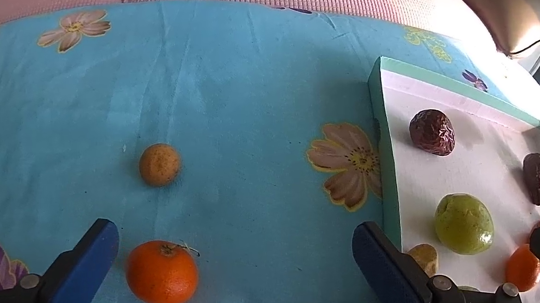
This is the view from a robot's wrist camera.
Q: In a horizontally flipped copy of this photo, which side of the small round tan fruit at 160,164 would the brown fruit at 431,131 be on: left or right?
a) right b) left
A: b)
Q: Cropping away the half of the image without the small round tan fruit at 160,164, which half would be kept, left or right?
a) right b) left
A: b)
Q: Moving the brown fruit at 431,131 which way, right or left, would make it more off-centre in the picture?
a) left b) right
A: b)
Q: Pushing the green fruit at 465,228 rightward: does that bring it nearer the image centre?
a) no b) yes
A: a)
